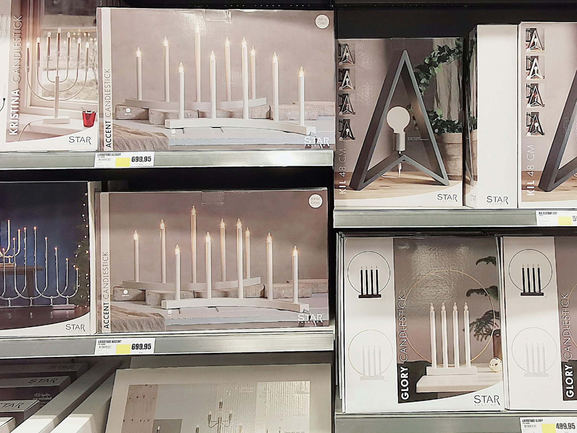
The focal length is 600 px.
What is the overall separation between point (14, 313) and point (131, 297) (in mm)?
299

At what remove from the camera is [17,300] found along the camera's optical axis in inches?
64.7

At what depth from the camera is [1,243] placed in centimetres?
165

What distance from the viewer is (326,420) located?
66.4 inches

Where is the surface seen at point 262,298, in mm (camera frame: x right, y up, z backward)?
(-62, -210, -1601)

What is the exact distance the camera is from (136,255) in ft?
5.31

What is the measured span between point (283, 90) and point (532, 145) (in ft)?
2.16

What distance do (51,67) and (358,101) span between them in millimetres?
788

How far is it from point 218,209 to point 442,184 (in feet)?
1.93

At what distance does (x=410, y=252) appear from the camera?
5.29 feet

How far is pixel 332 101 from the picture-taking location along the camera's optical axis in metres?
1.51

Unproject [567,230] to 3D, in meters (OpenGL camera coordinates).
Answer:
(0.88, -0.04, -1.82)

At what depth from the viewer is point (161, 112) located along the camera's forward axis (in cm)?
155

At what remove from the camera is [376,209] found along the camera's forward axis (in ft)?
5.05

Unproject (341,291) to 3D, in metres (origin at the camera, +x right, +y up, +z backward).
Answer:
(0.15, -0.20, -1.62)

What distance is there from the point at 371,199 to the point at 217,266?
1.44 feet

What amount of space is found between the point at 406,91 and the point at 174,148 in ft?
2.01

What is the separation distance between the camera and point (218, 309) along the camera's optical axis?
5.28ft
